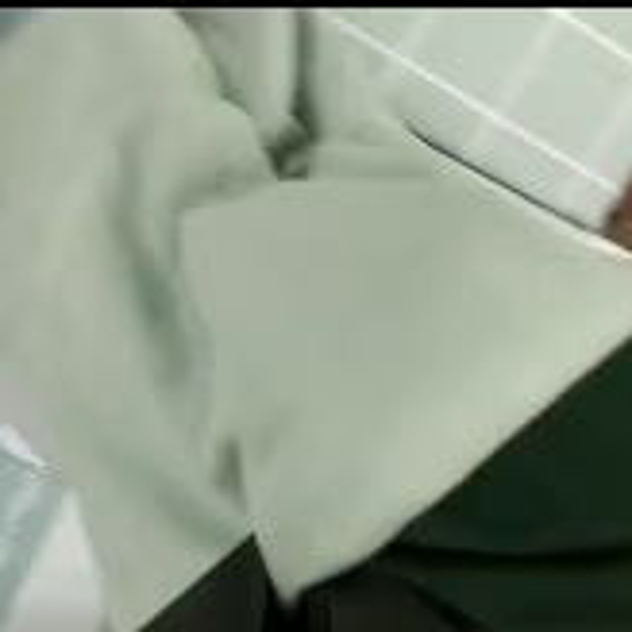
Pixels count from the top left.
Quick one: depth of the surface at (67, 587)?
(1) 0.248 m
(2) 0.429 m
(3) 0.144 m
(2) 0.429 m
Looking at this photo, what's the depth of the surface at (479, 36)?
(1) 0.827 m
(2) 0.416 m
(2) 0.416 m
How far does the camera sit from the surface at (13, 618)?
(1) 0.064 m
(2) 0.228 m
(3) 0.121 m
(4) 0.429 m
(4) 0.429 m
Tell me if the surface at (63, 576) is beyond 0.2 m from the camera.
(1) Yes
(2) No
(1) Yes
